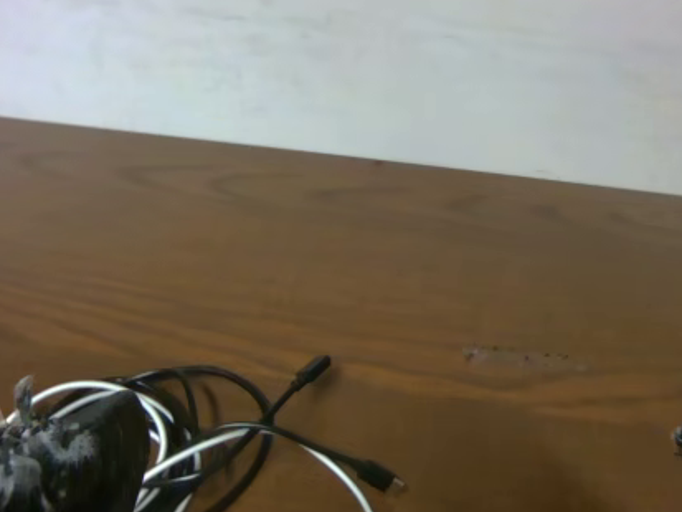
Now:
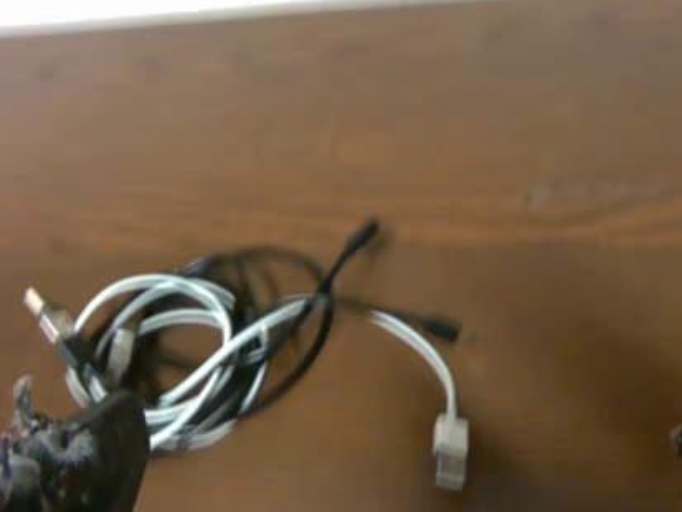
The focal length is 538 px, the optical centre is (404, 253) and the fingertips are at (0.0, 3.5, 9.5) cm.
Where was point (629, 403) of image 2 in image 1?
out of view
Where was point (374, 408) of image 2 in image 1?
out of view
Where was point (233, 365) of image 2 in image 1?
[159, 488]
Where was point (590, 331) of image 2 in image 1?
[513, 495]
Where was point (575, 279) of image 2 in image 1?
[503, 442]
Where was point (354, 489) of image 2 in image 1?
out of view
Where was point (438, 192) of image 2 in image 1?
[387, 339]
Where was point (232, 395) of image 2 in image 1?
out of view
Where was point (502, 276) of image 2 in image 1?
[437, 430]
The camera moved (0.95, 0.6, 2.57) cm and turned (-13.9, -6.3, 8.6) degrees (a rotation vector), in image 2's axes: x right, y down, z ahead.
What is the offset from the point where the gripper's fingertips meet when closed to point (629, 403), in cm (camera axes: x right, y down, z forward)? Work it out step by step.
Same point in image 1: out of view, so can't triangulate
Depth by eye ≈ 23.0 cm
Right of the camera = (x − centre x) × depth / focal length = (629 − 404) × 23.0 / 538 = 9.6 cm
Down from the camera = (y − centre y) × depth / focal length = (403 − 253) × 23.0 / 538 = 6.4 cm
From the fingertips = (right, down, depth) − fingertips = (9.6, 6.4, 23.0) − (0.0, 3.5, 9.5) = (9.6, 2.9, 13.5) cm
Would closing now pinch that exact spot? no
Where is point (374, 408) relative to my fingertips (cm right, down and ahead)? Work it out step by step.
Same point in image 1: out of view, so can't triangulate
Depth by eye ≈ 24.4 cm
Right of the camera = (x − centre x) × depth / focal length = (374 − 404) × 24.4 / 538 = -1.4 cm
Down from the camera = (y − centre y) × depth / focal length = (408 − 253) × 24.4 / 538 = 7.0 cm
From the fingertips = (right, down, depth) − fingertips = (-1.4, 7.0, 24.4) − (0.0, 3.5, 9.5) = (-1.4, 3.5, 14.9) cm
Would closing now pinch that exact spot? no
